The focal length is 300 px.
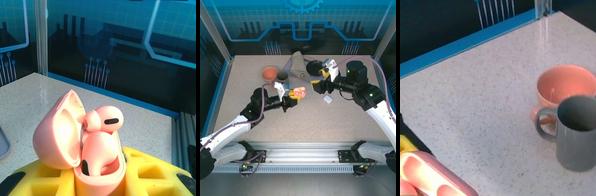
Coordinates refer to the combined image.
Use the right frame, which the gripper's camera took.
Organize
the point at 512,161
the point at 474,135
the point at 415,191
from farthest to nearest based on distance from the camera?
the point at 474,135, the point at 512,161, the point at 415,191

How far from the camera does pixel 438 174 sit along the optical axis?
17.8cm

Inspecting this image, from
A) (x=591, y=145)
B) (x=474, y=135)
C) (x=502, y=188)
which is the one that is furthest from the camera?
(x=474, y=135)

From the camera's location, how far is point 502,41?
0.826 m

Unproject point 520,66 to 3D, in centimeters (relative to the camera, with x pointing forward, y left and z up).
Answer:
(74.1, -5.6, 7.8)

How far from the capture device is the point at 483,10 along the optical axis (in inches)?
33.90

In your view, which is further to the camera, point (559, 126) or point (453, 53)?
point (453, 53)

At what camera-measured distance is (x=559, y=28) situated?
844 mm

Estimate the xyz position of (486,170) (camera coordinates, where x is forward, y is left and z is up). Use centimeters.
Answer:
(54.3, 2.0, -13.0)

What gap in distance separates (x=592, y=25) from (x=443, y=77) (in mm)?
421

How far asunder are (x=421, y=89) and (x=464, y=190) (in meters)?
0.578

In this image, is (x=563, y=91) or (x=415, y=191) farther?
(x=563, y=91)

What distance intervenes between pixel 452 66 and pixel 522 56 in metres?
0.177

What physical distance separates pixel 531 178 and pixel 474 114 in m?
0.195

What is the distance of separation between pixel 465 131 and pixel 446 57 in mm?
271

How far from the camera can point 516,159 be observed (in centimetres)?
55.2

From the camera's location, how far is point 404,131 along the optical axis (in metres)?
0.213

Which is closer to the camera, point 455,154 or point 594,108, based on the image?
point 594,108

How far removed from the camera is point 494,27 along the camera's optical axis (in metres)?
0.902

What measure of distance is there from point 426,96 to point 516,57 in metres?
0.240

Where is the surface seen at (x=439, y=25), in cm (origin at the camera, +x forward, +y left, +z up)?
(81.9, 15.3, 19.4)

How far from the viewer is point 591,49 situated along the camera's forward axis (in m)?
0.758

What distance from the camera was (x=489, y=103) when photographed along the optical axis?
663mm
